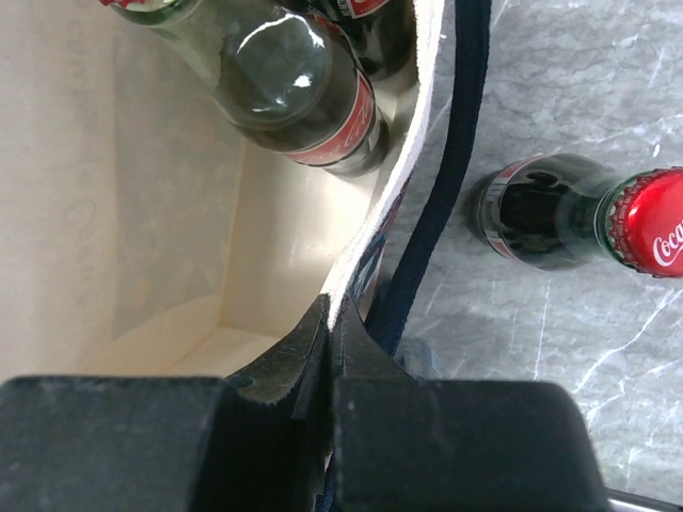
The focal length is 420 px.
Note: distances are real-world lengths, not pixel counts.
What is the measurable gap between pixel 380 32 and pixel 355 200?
0.128 meters

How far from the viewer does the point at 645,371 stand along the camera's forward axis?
1.101ft

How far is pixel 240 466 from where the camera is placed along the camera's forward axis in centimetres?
4.2

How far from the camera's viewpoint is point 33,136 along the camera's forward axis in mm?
185

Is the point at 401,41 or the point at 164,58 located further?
the point at 401,41

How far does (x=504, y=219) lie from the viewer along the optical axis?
0.201m

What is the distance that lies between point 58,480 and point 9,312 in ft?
0.665

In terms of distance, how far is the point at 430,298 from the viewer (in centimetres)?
35.8

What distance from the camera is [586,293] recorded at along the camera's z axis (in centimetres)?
33.6

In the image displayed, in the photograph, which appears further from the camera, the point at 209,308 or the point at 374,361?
the point at 209,308

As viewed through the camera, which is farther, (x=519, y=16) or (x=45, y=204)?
(x=519, y=16)

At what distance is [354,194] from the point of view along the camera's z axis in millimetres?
354

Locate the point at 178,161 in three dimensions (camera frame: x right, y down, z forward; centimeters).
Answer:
(-11.9, -6.4, 29.2)

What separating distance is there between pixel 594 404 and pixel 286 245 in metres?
0.293

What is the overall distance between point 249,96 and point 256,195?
0.734 feet

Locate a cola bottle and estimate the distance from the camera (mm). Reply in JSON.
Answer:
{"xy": [576, 214], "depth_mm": 137}

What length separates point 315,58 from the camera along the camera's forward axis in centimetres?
15.3

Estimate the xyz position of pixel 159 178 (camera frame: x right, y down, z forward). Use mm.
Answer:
(-125, -49, 275)
